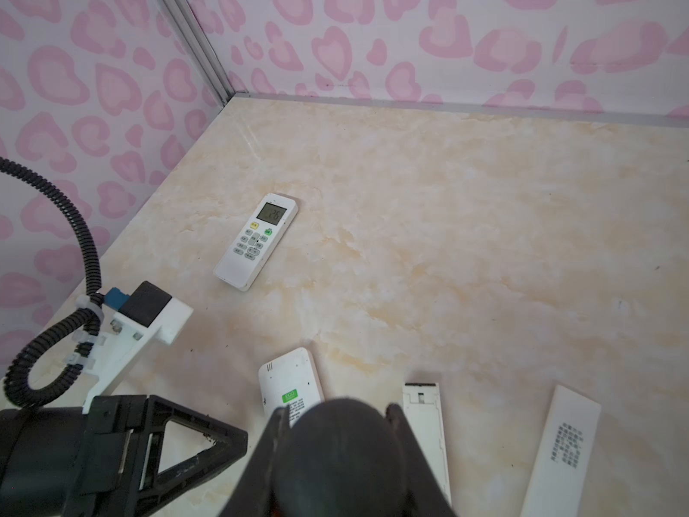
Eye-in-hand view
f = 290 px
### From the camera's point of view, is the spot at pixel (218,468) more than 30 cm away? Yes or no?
No.

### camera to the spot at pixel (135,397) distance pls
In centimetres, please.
18.5 cm.

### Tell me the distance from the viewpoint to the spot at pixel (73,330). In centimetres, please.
19.4 cm.

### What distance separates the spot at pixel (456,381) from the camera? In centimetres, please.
25.7 cm.

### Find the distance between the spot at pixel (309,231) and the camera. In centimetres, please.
37.8 cm.

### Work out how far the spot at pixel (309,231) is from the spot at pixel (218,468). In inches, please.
9.9 in.

